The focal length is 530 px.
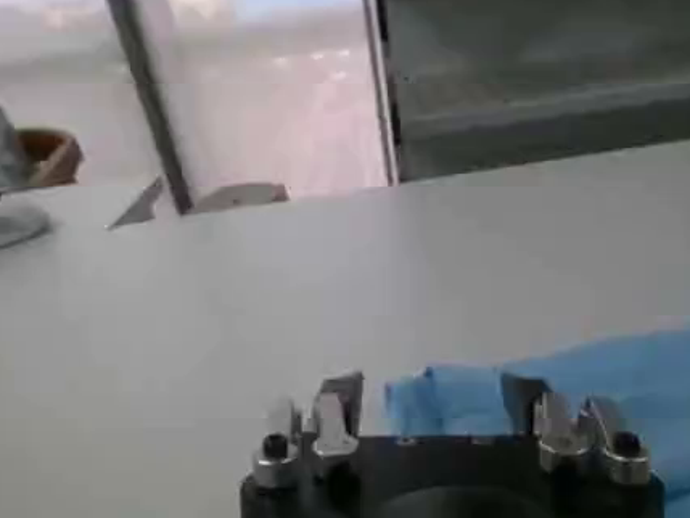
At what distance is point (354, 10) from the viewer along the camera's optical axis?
1.501m

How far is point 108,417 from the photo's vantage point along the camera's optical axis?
1.106 ft

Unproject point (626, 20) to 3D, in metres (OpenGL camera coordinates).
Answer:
(0.742, 0.631, -1.319)

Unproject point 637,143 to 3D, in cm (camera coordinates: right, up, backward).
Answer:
(83.2, 32.7, -142.3)

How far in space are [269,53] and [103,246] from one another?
1167mm

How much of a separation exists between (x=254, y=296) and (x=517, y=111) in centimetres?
83.1

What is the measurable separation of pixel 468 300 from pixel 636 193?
231mm

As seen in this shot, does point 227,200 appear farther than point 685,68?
Yes

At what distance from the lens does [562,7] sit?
1.311 meters

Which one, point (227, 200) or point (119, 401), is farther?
point (227, 200)

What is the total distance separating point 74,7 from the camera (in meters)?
1.581

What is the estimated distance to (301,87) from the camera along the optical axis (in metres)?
1.620

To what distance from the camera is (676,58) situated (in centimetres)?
121.5

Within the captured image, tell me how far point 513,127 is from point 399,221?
104.1 cm

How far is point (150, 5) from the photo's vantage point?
1.560 meters

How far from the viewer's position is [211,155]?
174.5cm

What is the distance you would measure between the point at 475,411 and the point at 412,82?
123.9 cm

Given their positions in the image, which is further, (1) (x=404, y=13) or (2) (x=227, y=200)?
(2) (x=227, y=200)

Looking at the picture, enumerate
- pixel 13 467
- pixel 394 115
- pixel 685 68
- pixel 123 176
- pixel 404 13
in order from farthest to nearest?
pixel 123 176 > pixel 404 13 > pixel 685 68 > pixel 394 115 > pixel 13 467

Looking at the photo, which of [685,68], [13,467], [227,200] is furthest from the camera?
[227,200]

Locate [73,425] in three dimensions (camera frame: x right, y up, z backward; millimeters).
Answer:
(-162, -100, -336)

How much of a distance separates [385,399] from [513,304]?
0.119 meters

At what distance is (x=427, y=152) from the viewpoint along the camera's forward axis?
145.9cm
